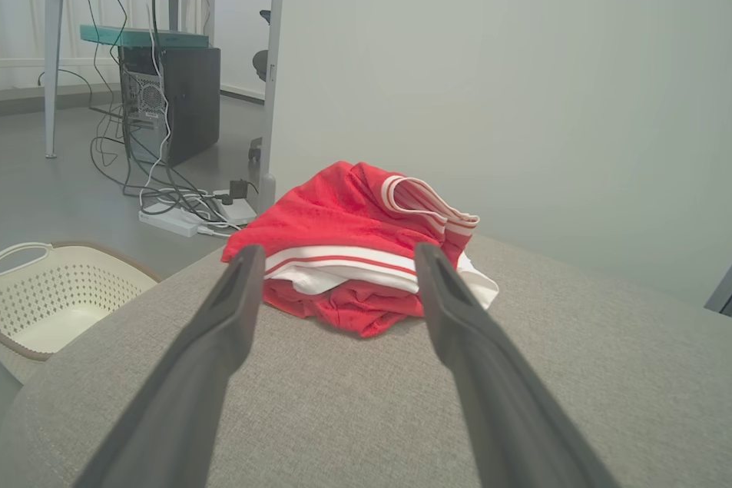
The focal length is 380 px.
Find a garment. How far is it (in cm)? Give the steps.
Pixel: (340, 231)
Edges: (343, 328), (390, 172)
Span in the image = sqrt((390 - 343)**2 + (328 - 172)**2) = 163 px
Real span ~ 12.5 cm
Distance from the camera = focal length * real span / span in the image = 380 * 12.5 / 163 = 29.1 cm
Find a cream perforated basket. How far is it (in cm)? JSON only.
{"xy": [33, 304], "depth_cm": 69.5}
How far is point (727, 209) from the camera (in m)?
0.618
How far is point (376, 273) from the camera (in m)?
0.282
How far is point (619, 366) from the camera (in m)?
0.297
